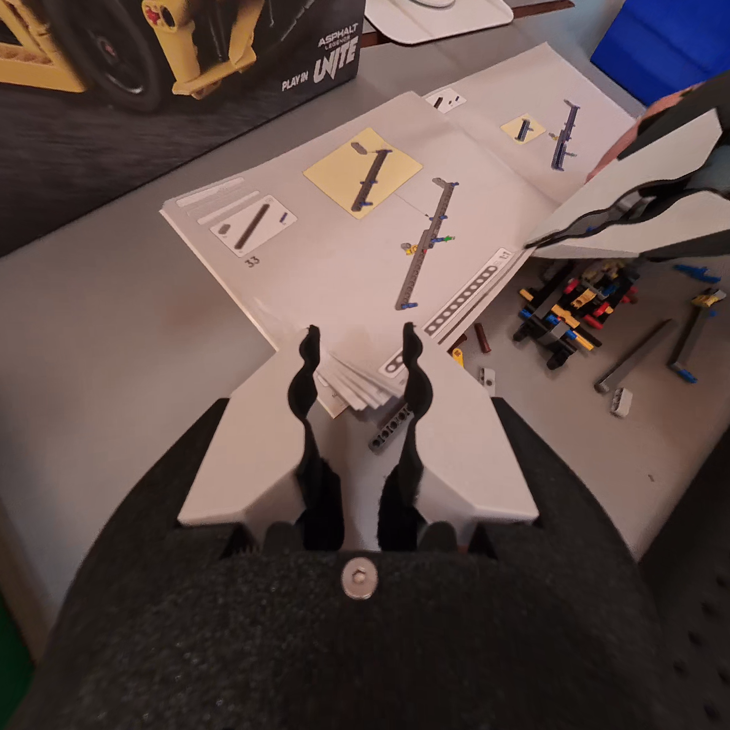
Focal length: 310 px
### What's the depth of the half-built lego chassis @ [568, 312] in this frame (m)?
0.249 metres

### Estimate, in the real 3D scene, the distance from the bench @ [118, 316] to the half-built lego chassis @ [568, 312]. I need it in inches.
12.7 inches

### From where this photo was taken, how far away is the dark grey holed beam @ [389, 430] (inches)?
7.5 inches

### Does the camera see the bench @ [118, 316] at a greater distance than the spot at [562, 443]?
no

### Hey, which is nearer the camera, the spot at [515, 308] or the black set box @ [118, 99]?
the black set box @ [118, 99]

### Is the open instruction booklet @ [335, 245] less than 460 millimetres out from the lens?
yes

